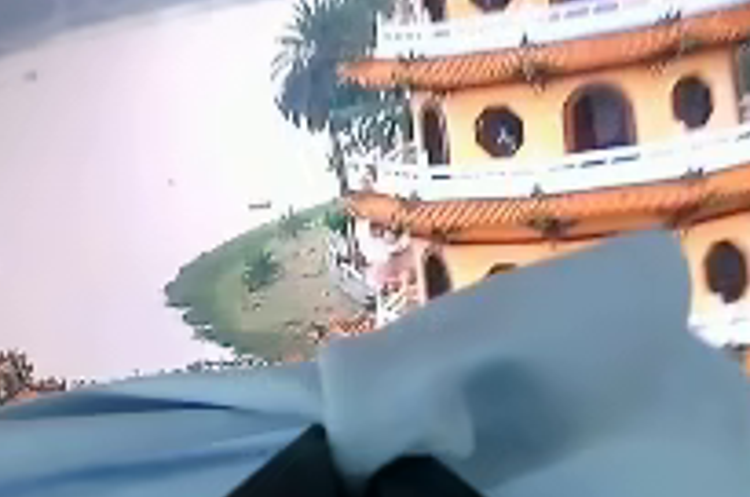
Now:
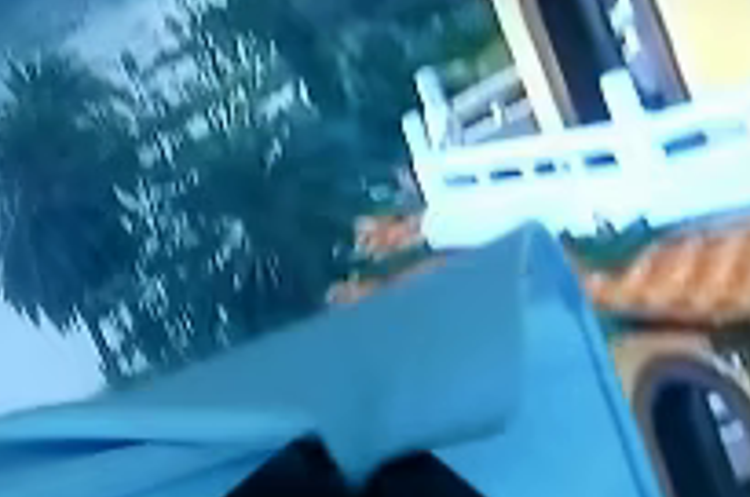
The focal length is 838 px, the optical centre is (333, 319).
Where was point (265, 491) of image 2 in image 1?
on the gripper
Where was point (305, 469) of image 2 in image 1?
on the gripper
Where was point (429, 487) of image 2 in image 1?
on the gripper
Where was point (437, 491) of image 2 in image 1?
on the gripper
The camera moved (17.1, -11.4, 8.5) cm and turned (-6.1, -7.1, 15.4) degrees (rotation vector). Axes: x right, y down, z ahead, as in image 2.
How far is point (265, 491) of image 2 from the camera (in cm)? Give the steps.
Match in image 1: it moves with the camera, so can't triangulate
Estimated depth ≈ 12.3 cm
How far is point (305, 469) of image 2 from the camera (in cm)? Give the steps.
Match in image 1: it moves with the camera, so can't triangulate
Estimated depth ≈ 13.2 cm
